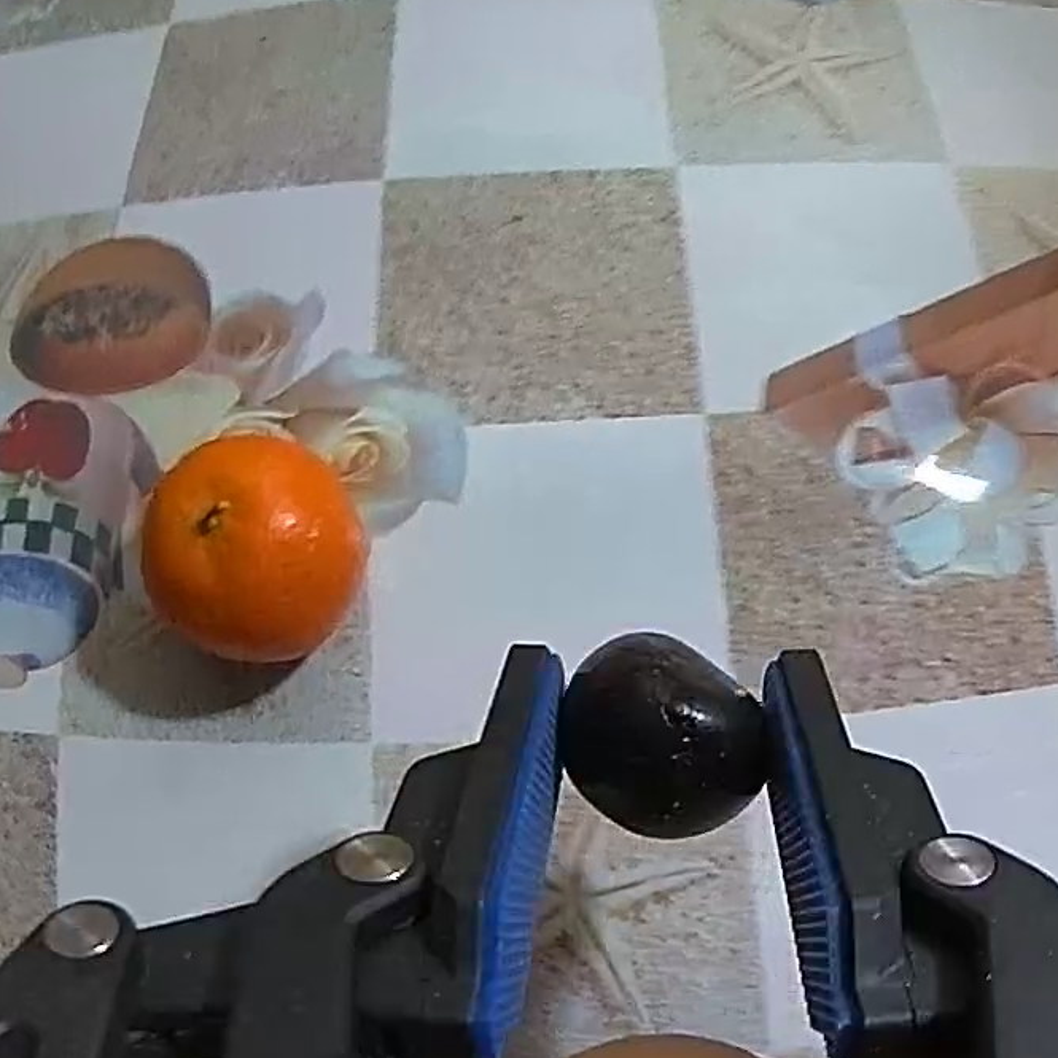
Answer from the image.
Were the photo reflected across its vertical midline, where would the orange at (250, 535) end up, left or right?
right
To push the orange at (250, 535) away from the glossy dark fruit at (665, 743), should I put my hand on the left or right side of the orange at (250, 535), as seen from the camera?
right
